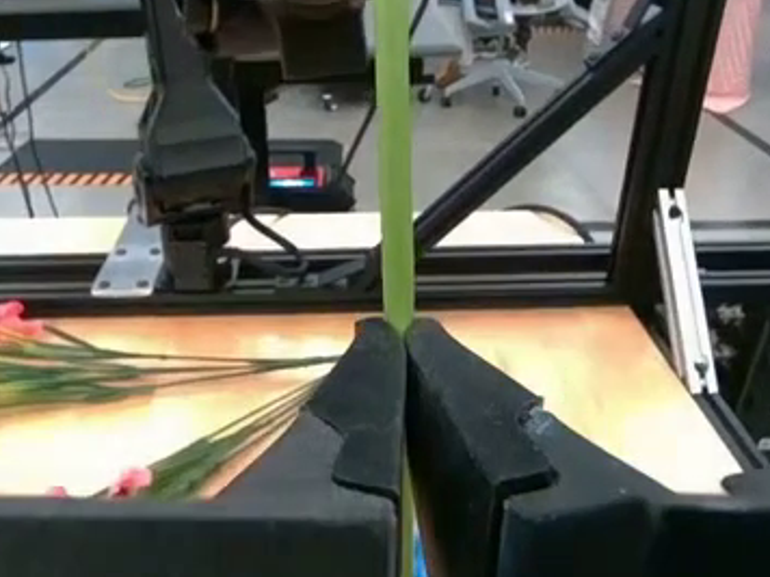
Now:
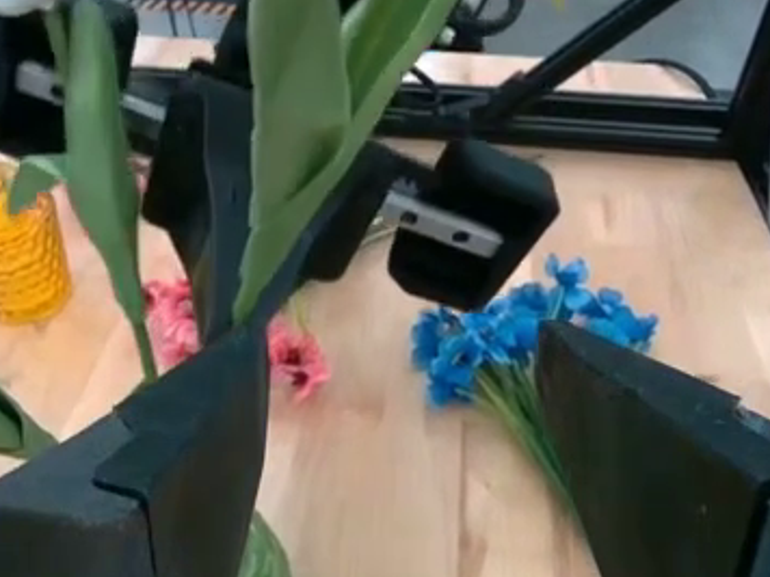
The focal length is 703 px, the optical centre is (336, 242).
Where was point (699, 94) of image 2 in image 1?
[575, 236]
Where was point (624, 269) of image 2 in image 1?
hidden
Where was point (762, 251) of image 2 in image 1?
[678, 405]
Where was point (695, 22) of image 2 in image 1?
[546, 163]
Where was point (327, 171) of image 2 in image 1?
moved
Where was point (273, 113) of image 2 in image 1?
moved
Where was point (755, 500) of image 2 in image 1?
on the gripper
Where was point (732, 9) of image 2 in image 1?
[576, 150]
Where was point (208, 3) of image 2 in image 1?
[76, 174]
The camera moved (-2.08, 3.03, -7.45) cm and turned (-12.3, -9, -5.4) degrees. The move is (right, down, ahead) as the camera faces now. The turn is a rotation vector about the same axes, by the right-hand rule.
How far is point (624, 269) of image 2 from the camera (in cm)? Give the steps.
Same point in image 1: hidden, so can't triangulate
Estimated depth ≈ 52.1 cm
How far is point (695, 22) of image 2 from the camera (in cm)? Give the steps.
Same point in image 1: (546, 163)
Lens distortion: small
With the camera's turn undone = (546, 163) rotated by (12.3, 9, 5.4) degrees = (702, 22)
Disparity in x = 702 - 695 = 7 px, too small to triangulate
Estimated depth ≈ 289.6 cm
